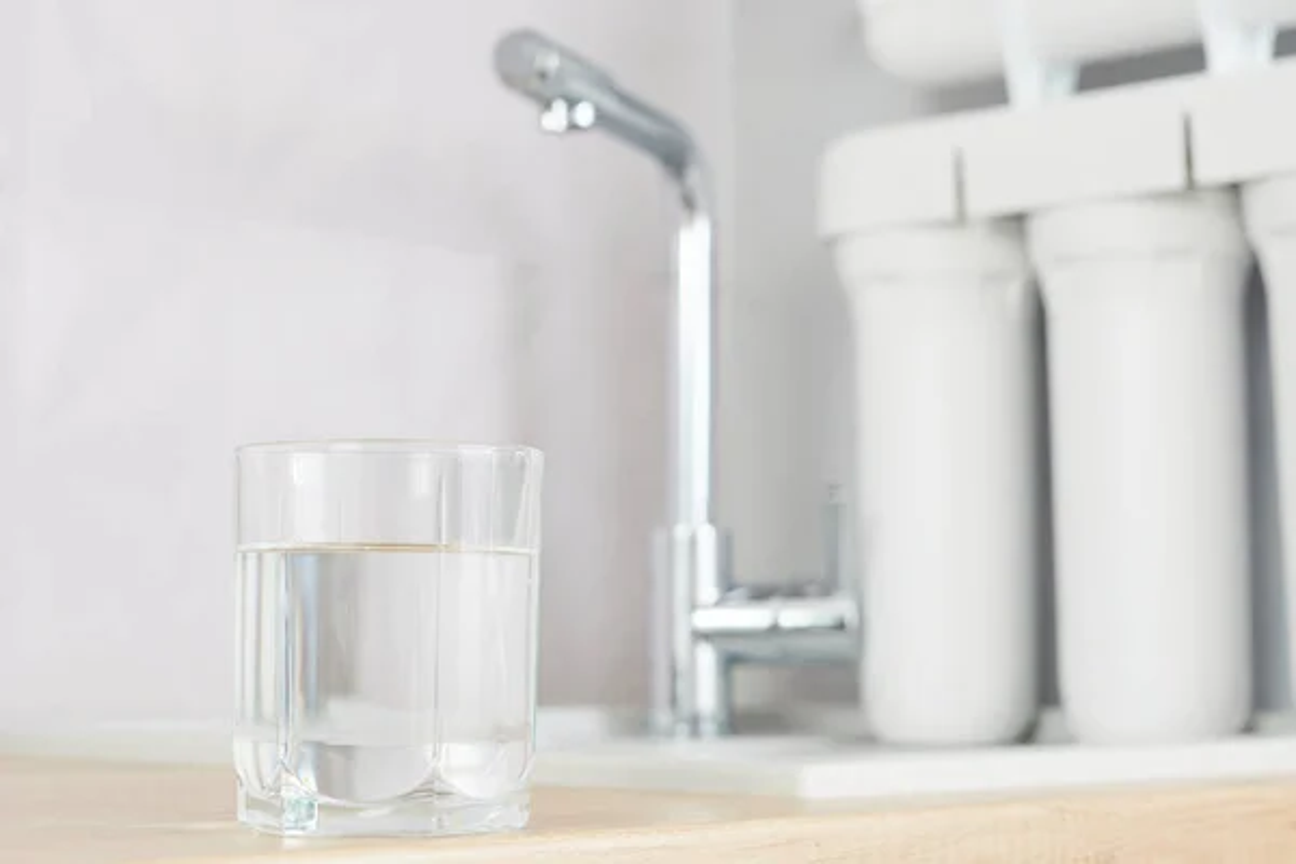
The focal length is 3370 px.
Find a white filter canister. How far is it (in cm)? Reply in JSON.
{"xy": [1150, 463], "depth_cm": 143.1}
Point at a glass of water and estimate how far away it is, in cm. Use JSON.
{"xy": [385, 636], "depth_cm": 82.8}
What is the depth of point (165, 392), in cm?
143.8
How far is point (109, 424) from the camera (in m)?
1.409
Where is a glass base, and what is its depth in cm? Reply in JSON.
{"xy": [383, 815], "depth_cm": 81.0}
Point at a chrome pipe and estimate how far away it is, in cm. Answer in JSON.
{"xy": [690, 504], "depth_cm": 158.7}
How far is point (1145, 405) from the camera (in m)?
1.434
